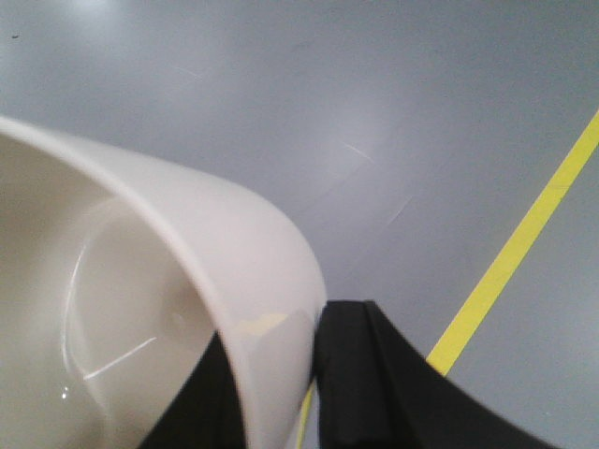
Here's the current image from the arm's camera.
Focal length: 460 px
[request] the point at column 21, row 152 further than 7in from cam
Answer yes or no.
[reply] no
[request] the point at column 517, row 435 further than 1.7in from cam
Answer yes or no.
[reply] yes
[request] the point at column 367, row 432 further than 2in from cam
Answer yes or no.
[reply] yes
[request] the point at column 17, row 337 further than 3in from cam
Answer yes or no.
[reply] yes
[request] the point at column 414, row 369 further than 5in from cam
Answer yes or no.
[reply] no
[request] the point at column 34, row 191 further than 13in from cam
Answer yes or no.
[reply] no
